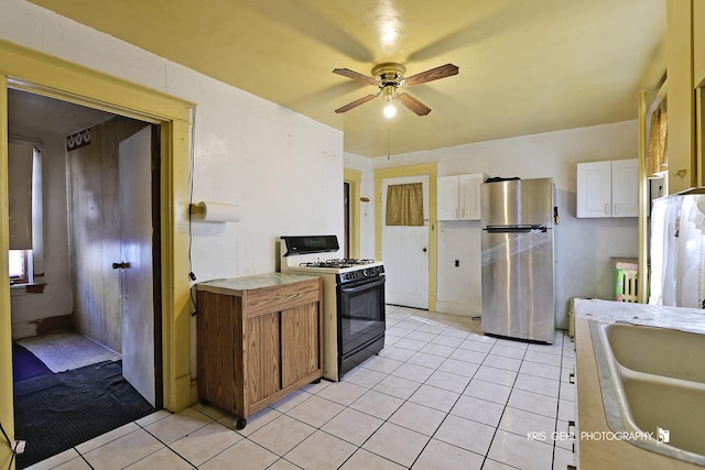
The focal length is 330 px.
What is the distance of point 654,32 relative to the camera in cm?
194

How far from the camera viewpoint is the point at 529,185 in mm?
3553

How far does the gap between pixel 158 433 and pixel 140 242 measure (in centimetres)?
131

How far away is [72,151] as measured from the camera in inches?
156

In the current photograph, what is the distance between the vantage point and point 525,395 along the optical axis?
2.49 meters

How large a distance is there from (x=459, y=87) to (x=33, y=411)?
3919 millimetres

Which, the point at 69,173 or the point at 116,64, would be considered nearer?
the point at 116,64

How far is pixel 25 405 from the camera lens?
2363 millimetres

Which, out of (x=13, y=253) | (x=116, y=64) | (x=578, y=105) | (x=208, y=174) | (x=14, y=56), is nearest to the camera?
(x=14, y=56)

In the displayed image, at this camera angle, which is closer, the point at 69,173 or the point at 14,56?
the point at 14,56

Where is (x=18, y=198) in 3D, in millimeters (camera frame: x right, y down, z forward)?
(-3637, -395, 3625)

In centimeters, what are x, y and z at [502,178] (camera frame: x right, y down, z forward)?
(183, -68, 406)

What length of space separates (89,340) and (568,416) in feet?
15.3

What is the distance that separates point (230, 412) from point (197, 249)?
1.16 metres

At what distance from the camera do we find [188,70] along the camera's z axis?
2.40 metres

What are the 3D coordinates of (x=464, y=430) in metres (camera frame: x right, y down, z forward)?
(0.69, 1.22, 2.07)

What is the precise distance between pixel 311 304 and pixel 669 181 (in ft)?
7.37

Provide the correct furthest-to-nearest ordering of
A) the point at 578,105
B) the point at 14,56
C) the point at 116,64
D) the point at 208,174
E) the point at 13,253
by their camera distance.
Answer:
the point at 13,253
the point at 578,105
the point at 208,174
the point at 116,64
the point at 14,56

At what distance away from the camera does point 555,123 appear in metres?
3.71

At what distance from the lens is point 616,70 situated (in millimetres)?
2445

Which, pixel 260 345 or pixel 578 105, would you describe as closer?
pixel 260 345

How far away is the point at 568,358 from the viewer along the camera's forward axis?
3.18 meters

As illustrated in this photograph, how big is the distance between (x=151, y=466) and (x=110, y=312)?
220cm
